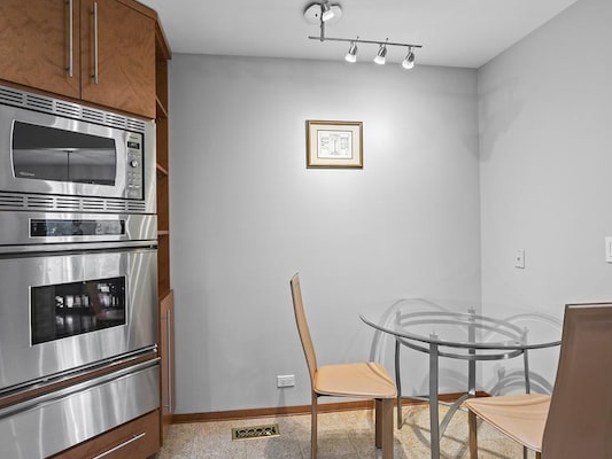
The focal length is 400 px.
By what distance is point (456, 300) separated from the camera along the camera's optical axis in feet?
9.69

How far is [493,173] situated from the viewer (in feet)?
9.82

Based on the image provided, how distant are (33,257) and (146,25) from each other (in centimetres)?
135

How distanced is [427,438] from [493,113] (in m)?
2.28

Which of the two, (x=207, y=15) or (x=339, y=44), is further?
(x=339, y=44)

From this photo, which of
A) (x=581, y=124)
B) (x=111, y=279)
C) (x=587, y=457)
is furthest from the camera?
(x=581, y=124)

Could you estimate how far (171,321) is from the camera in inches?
101

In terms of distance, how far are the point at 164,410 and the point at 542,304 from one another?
2.38m

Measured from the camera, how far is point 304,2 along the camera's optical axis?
215 cm

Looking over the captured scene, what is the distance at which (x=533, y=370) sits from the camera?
2.62 meters

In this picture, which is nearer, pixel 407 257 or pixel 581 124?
pixel 581 124

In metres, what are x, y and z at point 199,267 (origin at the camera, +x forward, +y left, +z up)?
(2.71, 0.74, -0.27)

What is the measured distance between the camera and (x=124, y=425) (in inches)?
77.6

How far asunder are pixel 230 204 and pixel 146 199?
2.45 ft

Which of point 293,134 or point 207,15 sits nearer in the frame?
point 207,15

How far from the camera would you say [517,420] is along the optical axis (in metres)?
1.74

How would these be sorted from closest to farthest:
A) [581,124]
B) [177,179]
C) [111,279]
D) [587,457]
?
[587,457] → [111,279] → [581,124] → [177,179]

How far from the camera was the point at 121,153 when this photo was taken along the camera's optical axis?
6.43 feet

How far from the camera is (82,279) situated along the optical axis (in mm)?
1782

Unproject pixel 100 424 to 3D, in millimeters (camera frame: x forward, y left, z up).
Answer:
(1845, 982, -929)

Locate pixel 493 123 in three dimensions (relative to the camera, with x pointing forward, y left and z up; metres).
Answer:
(2.97, -1.36, 0.77)

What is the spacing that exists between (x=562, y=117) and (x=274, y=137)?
175cm

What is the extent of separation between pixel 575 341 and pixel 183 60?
8.80 ft
